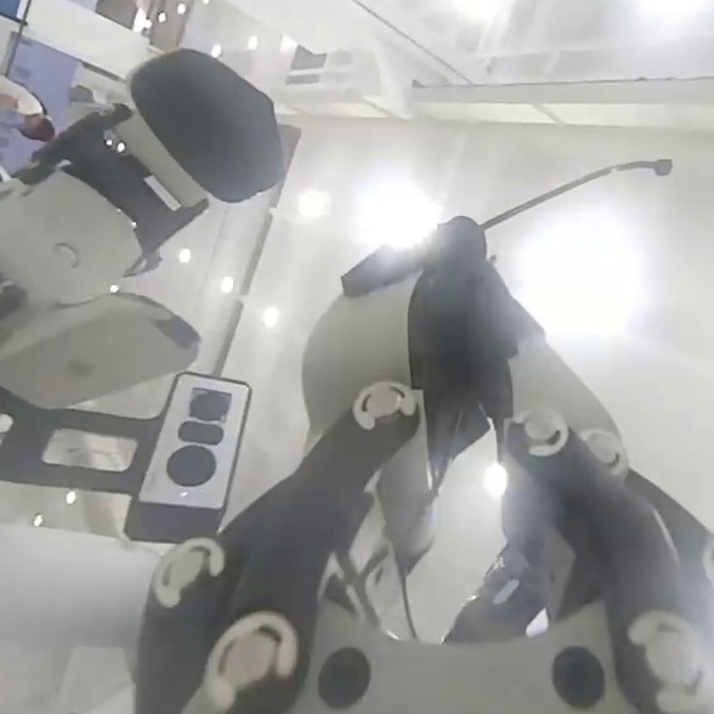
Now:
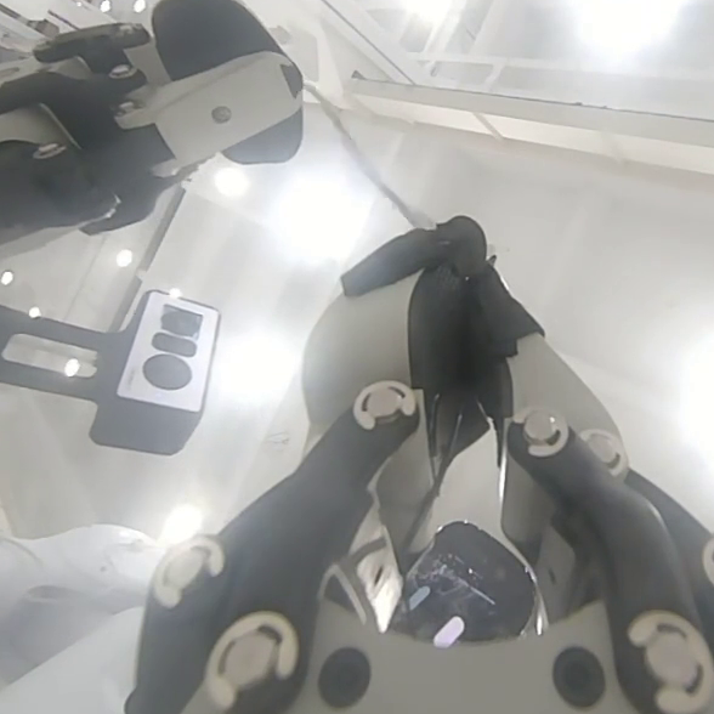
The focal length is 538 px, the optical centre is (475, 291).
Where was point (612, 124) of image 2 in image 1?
[679, 95]
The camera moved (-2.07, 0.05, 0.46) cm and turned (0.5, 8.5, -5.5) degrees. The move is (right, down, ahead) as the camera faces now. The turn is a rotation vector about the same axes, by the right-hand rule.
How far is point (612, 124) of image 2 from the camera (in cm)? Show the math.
Match in image 1: (679, 95)
Lens distortion: small
Corrected for the turn = (679, 95) rotated by (-0.5, -8.5, 5.5) degrees = (608, 125)
Disparity in x = 608 - 612 = -4 px, too small to triangulate
Estimated depth ≈ 244.2 cm
